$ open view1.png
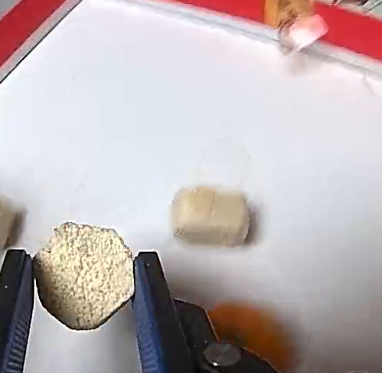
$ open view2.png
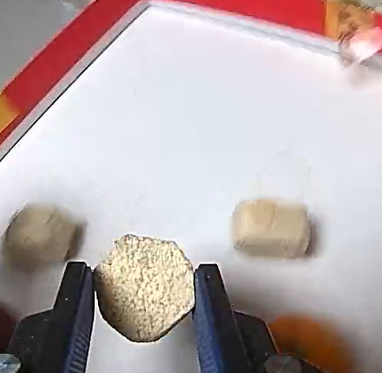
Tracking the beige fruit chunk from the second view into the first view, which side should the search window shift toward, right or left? left
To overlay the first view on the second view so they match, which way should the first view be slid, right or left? right
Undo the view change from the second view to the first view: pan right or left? left
